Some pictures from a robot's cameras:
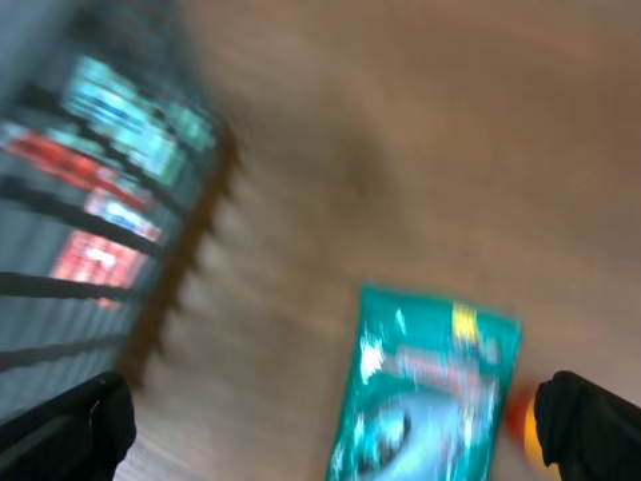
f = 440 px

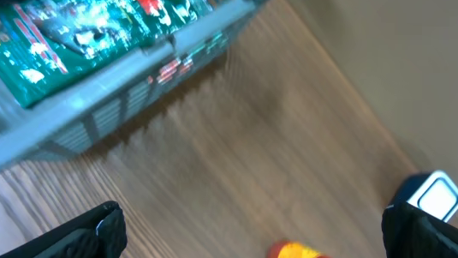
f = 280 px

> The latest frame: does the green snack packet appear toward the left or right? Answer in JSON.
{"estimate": "left"}
